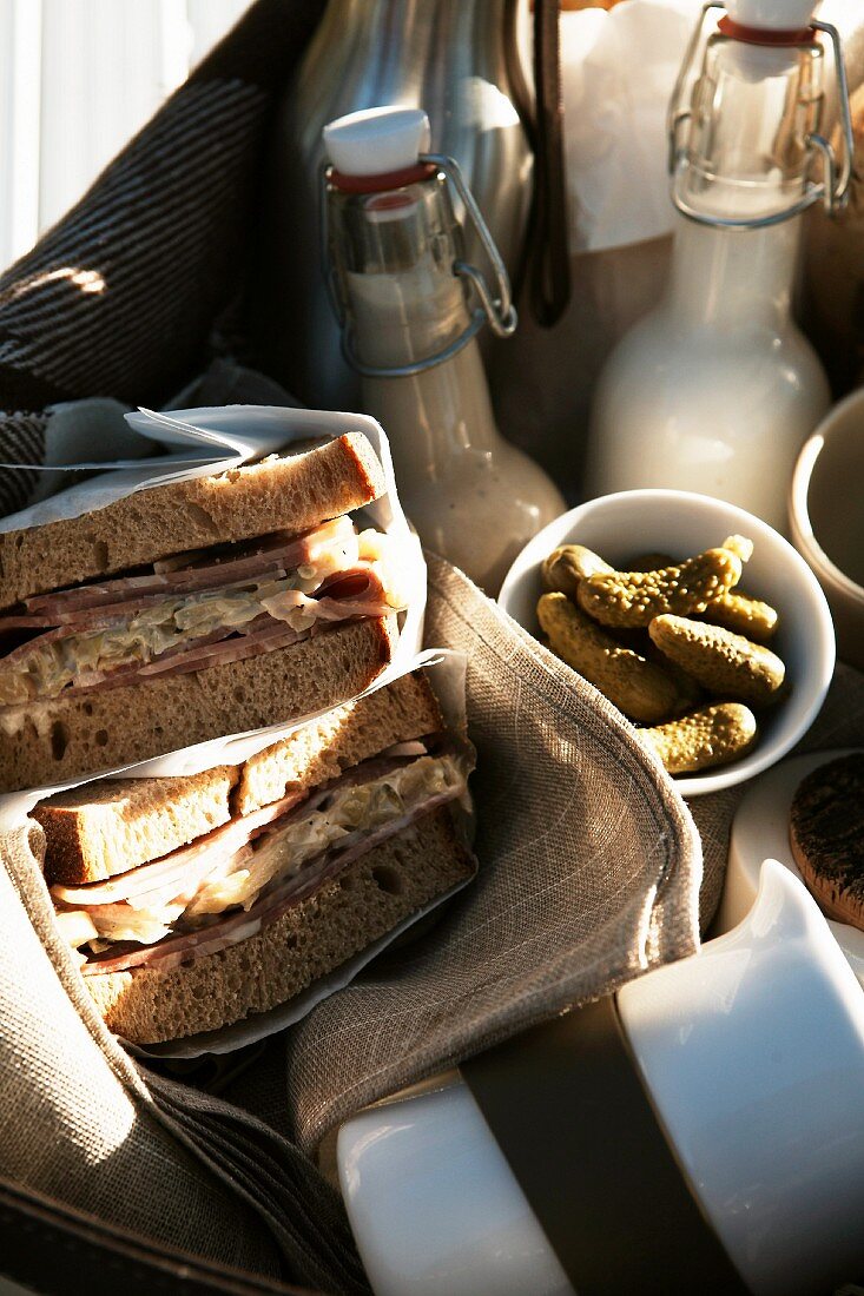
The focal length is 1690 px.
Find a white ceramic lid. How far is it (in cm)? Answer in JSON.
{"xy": [376, 140], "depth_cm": 40.4}
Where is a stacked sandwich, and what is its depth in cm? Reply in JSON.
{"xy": [256, 864], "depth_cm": 38.8}
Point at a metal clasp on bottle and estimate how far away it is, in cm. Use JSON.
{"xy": [463, 270], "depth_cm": 43.6}
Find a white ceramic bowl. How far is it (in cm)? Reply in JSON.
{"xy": [760, 581], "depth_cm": 42.7}
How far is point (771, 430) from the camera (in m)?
0.456
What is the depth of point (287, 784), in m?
0.391
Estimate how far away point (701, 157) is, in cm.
44.3
